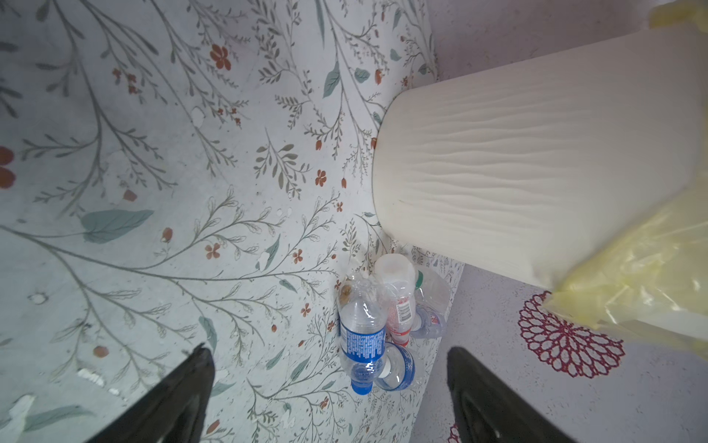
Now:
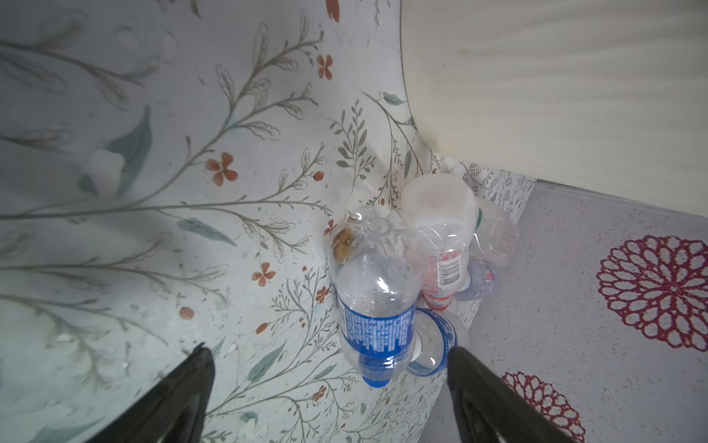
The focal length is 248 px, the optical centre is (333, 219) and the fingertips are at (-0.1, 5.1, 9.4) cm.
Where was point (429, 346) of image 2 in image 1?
[395, 366]
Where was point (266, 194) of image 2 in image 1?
[312, 266]
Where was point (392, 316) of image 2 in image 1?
[373, 332]
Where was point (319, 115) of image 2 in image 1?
[336, 228]
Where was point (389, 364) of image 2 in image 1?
[371, 370]
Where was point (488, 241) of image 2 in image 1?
[428, 293]
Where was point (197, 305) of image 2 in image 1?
[278, 324]
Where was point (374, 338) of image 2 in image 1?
[363, 348]
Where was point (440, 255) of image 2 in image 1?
[397, 300]
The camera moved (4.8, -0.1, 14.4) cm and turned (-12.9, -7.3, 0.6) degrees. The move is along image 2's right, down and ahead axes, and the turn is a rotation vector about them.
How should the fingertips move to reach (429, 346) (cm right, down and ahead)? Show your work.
Same point in image 1: (395, 366)
Lens distortion: small, but non-square pixels can throw off triangulation
Depth by eye ~ 24.5 cm
Right of the camera ~ 9.5 cm
Down from the camera ~ 11.8 cm
From the fingertips = (right, down, depth) - fingertips = (9.5, 11.8, 24.5) - (-0.1, 5.1, 9.4) = (9.6, 6.7, 15.1) cm
Between the fingers? no
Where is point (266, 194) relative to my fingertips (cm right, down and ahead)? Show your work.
Same point in image 1: (312, 266)
Lens distortion: small
Without the rotation = (312, 266) rotated by (12.9, 7.3, -0.6) degrees = (344, 210)
Shift in x = 344 - 266 = 78 px
Pixels from centre = 344 - 333 = 11 px
Depth = (focal length * move right - pixels from centre * move ahead) / shift = (248 * 4.8 - 11 * 14.4) / 78 = (1190.4 - 158.4) / 78 = 1032 / 78 = 13.2 cm
Right of the camera = (x - centre x) * depth / focal length = (266 - 333) * 13.2 / 248 = -3.6 cm
Down from the camera = (y - centre y) * depth / focal length = (194 - 219) * 13.2 / 248 = -1.3 cm
From the fingertips = (right, down, depth) - fingertips = (-3.6, -1.3, 13.2) - (-0.1, 5.1, 9.4) = (-3.5, -6.4, 3.8) cm
Between the fingers? no
